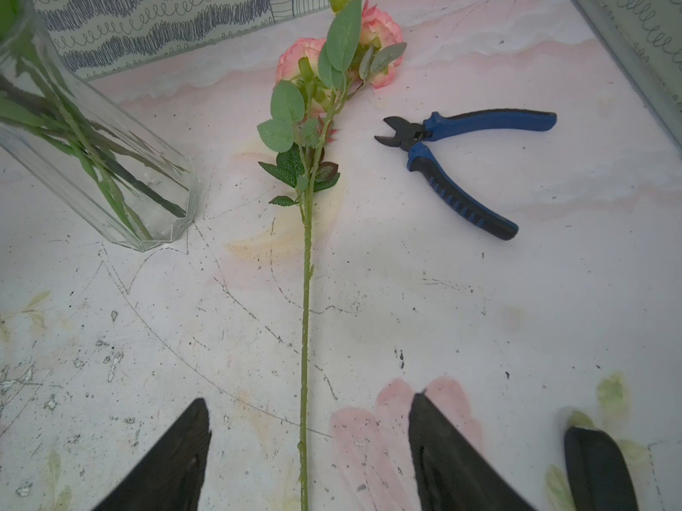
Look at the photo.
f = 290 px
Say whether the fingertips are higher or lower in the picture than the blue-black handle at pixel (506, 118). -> Lower
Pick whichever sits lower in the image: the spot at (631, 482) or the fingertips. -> The spot at (631, 482)
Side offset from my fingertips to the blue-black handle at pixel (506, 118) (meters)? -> Right by 0.183m
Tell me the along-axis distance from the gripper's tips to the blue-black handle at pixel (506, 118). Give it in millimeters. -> 225mm
